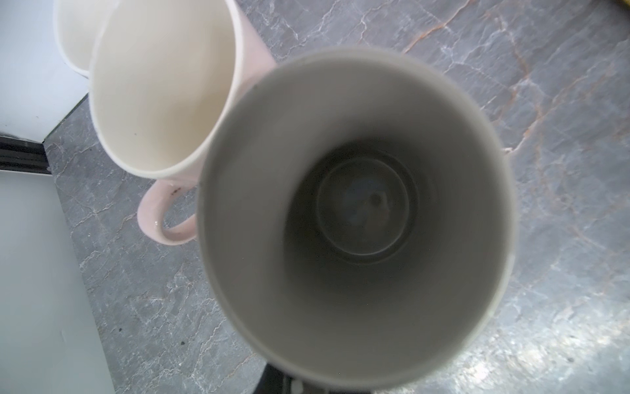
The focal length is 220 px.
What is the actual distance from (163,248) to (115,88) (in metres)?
0.158

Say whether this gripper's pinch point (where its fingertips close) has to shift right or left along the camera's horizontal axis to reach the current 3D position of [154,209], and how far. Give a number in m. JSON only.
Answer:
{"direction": "left", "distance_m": 0.075}

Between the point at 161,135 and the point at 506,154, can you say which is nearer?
the point at 161,135

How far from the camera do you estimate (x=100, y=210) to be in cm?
24.8

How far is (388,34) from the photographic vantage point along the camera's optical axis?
162 mm

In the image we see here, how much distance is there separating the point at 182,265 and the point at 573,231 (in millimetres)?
295

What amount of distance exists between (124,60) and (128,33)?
1.1 centimetres

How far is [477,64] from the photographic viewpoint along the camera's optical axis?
146 millimetres

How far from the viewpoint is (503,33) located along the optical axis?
0.466 feet

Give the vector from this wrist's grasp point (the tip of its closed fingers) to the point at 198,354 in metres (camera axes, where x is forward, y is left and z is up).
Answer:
(0.111, 0.106, -0.083)

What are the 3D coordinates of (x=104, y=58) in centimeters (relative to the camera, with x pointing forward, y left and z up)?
(10.1, 9.6, 6.1)

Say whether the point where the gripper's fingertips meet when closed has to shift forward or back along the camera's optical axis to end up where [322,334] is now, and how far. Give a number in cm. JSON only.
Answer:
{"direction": "back", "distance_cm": 2.1}

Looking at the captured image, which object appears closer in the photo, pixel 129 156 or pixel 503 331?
pixel 129 156

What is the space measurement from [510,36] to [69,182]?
444 millimetres

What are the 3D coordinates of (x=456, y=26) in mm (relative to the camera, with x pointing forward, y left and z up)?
(149, -98, 111)

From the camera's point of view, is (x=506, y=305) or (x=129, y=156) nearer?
(x=129, y=156)

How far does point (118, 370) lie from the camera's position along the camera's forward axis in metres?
0.234

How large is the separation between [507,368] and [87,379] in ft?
1.421

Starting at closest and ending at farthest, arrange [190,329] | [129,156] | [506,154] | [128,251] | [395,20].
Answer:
1. [129,156]
2. [506,154]
3. [395,20]
4. [190,329]
5. [128,251]

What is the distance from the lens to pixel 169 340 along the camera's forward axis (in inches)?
8.47

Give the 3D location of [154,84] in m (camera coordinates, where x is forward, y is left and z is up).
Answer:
(0.118, 0.085, 0.058)

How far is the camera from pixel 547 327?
0.435ft

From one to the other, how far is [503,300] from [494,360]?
0.036 m

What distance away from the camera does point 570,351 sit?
129 mm

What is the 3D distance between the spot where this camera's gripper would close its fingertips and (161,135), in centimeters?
12.0

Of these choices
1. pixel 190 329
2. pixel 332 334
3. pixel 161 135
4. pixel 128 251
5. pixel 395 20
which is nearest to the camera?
pixel 332 334

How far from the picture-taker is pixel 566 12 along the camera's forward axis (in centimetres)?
13.3
